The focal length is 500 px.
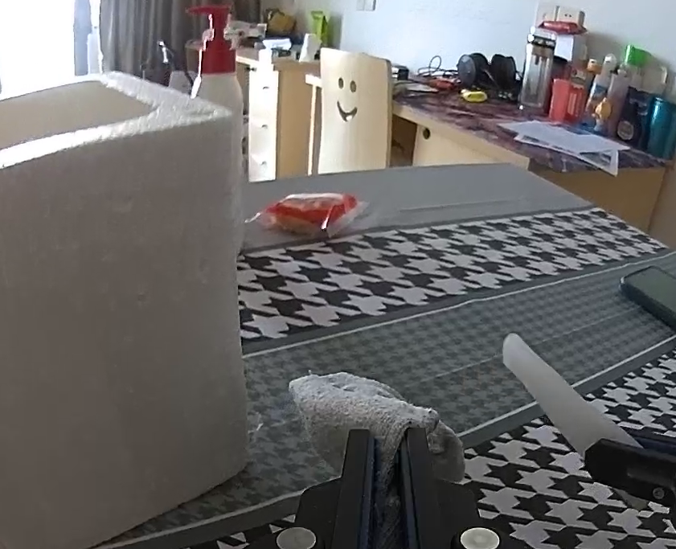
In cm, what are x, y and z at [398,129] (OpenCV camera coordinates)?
(14.6, -36.7, 120.4)

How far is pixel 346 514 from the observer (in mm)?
82

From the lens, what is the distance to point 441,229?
18.58 inches

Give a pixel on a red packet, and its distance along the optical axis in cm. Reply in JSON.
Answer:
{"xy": [309, 215], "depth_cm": 43.1}

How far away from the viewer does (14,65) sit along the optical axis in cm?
283.3

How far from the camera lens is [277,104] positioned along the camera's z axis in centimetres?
180.2

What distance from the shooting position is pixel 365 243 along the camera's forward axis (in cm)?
43.2

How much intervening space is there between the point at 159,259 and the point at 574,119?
1.264 m

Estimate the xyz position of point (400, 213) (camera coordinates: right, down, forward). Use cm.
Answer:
(6.2, -6.2, 49.5)

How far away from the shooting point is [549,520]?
0.195 m

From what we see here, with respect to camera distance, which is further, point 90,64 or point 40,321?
point 90,64

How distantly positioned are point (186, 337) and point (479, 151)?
81.8 cm

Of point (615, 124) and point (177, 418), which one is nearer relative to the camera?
point (177, 418)

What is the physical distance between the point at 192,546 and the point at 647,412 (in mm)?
269

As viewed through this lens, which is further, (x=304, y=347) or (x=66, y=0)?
(x=66, y=0)

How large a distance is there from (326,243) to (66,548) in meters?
0.318

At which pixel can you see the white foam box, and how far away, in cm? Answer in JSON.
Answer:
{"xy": [4, 319], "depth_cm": 11.6}

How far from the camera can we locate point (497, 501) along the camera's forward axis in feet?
0.677

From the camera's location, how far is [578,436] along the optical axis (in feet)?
0.592
